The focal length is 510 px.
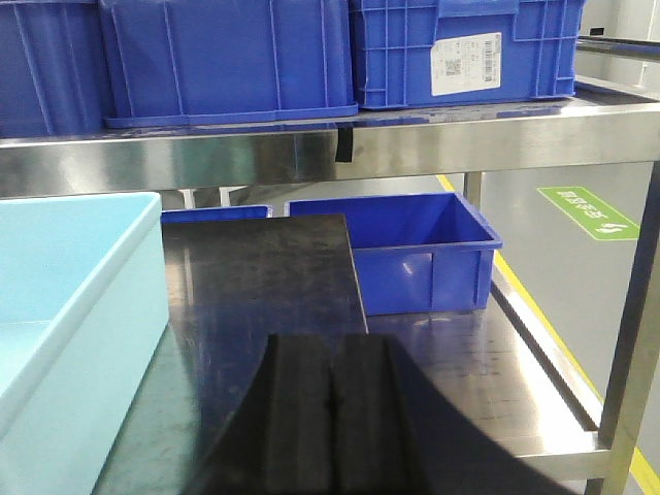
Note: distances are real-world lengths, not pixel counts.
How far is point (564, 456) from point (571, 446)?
0.077 ft

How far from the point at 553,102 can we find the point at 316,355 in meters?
0.737

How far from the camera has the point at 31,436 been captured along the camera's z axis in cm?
20.2

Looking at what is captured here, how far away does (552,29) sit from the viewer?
71.6 cm

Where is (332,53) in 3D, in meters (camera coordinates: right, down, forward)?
(0.004, -0.247, 0.709)

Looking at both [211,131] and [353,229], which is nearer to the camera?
[211,131]

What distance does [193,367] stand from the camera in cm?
35.2

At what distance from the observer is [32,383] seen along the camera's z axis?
0.199 metres

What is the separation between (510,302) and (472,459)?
113.2cm

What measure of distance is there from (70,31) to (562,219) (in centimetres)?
242.2

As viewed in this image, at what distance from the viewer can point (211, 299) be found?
435 millimetres

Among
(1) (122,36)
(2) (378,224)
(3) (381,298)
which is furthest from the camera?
(2) (378,224)

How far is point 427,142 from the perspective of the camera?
0.564 meters

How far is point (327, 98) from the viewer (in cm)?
72.5

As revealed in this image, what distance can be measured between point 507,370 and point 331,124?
0.633 m

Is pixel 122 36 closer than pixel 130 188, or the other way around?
pixel 130 188

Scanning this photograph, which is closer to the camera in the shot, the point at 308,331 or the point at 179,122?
the point at 308,331

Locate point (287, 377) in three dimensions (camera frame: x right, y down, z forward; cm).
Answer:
(-0.8, 2.8, 9.7)

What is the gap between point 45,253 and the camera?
0.387m

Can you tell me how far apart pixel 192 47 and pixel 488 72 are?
41.7 centimetres

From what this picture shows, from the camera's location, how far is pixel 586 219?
8.262 ft

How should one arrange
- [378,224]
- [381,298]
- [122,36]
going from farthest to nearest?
[378,224] > [381,298] > [122,36]

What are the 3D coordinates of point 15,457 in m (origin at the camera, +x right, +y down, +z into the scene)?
(-0.116, 0.084, 0.191)
